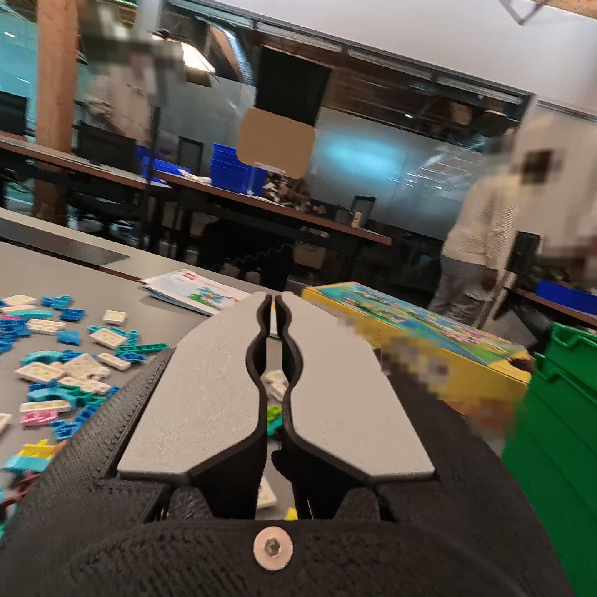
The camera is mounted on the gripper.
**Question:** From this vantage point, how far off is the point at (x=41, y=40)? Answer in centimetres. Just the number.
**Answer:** 226

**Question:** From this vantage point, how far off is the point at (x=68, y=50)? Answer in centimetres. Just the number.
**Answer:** 233

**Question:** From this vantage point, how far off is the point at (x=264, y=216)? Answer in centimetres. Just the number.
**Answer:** 174

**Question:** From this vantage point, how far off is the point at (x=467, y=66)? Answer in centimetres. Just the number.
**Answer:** 346

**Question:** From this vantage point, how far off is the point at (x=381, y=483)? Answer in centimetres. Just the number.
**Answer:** 6

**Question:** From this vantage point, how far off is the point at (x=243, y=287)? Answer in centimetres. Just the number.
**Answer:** 59

